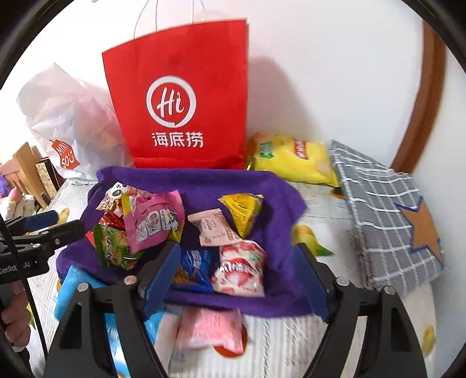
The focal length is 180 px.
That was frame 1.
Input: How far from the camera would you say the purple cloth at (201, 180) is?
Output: 305 millimeters.
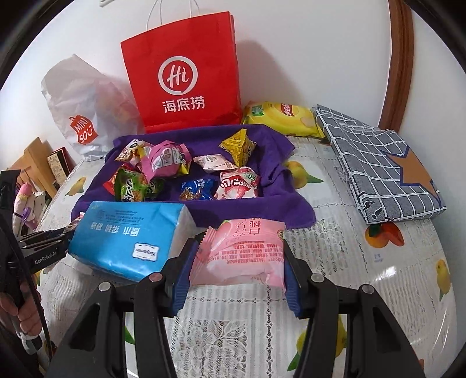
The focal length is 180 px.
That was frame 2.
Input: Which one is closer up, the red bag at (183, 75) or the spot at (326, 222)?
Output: The spot at (326, 222).
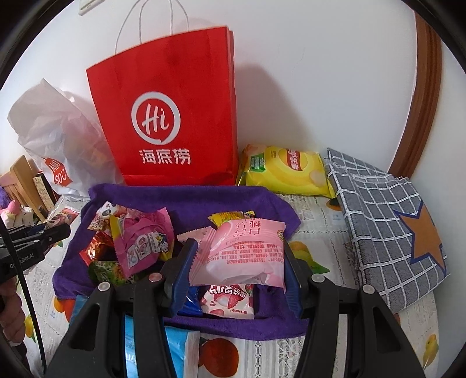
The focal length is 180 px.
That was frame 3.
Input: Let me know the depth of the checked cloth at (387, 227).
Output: 236 millimeters.
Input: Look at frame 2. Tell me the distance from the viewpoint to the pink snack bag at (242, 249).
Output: 100 millimeters.
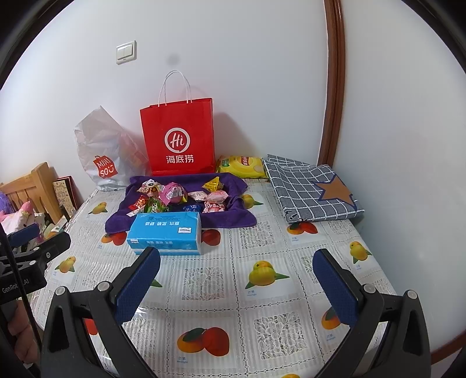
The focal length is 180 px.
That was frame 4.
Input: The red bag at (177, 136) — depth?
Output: 514 millimeters.
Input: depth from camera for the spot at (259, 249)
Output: 376 millimeters.
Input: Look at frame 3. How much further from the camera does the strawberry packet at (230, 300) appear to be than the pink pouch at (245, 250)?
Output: 78 millimeters.
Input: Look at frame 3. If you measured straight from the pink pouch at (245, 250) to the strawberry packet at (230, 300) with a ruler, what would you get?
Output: 115 millimeters.
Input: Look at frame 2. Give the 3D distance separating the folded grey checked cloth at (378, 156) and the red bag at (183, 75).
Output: 431 millimeters.
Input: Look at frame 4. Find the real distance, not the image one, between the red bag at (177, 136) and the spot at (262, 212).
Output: 343 millimeters.
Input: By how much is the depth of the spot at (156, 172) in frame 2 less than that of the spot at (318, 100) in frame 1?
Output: 85 millimeters.
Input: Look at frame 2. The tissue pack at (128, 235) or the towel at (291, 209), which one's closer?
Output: The tissue pack.
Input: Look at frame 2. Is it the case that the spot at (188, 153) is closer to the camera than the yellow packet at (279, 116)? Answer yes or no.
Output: Yes.
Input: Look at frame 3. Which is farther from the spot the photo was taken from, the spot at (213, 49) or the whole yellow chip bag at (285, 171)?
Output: The whole yellow chip bag at (285, 171).
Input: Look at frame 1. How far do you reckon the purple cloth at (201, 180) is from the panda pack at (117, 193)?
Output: 145 millimeters.
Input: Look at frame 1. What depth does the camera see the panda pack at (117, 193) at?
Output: 230 millimeters.
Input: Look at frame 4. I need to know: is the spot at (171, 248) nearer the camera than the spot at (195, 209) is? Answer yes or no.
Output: Yes.
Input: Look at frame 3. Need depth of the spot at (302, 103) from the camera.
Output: 312 millimeters.
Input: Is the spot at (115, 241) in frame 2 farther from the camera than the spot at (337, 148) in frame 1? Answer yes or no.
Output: No.
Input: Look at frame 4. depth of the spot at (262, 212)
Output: 480 millimeters.
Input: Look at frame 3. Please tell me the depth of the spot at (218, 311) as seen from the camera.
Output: 174 millimeters.
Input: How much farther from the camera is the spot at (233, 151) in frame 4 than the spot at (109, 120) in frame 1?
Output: 414 millimeters.
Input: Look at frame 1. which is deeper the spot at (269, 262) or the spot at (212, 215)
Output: The spot at (212, 215).
